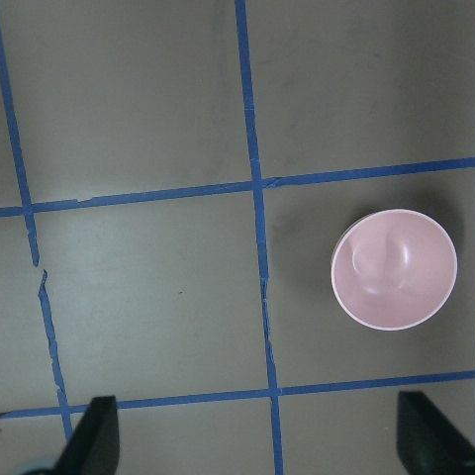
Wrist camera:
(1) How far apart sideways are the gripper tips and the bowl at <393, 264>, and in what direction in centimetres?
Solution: Probably 17.0 centimetres right.
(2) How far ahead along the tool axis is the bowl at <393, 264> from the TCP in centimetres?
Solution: I'd say 32.9 centimetres.
